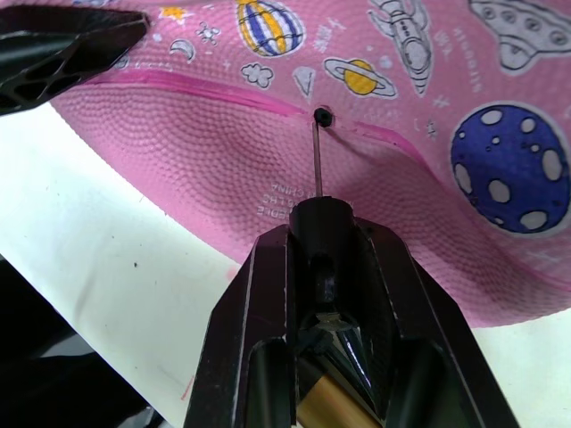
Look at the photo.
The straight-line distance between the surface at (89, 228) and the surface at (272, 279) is 24.9cm.
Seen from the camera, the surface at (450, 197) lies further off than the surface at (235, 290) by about 2.2cm.
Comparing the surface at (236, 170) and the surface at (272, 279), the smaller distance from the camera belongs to the surface at (272, 279).
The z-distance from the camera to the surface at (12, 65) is 8.8cm.
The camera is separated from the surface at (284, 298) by 6.6cm.
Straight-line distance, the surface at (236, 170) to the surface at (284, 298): 5.9cm.
